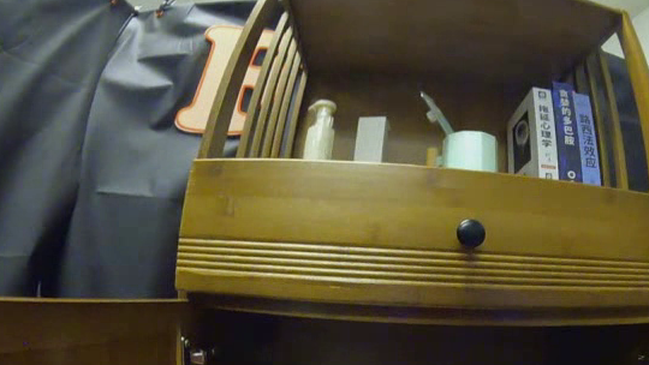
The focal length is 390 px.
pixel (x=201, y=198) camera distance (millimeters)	367
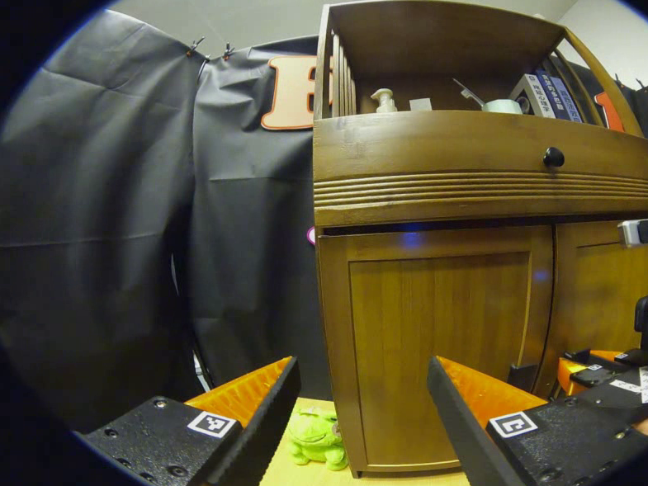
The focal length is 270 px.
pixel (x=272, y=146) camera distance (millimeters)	656
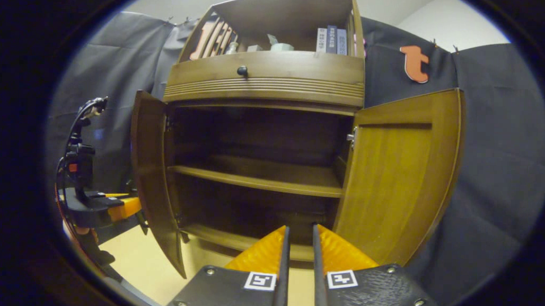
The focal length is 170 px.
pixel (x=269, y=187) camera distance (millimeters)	412
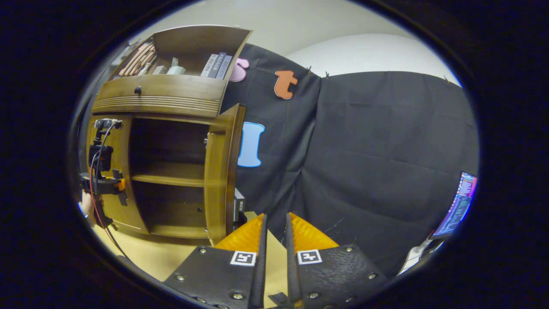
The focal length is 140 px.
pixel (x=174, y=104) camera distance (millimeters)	268
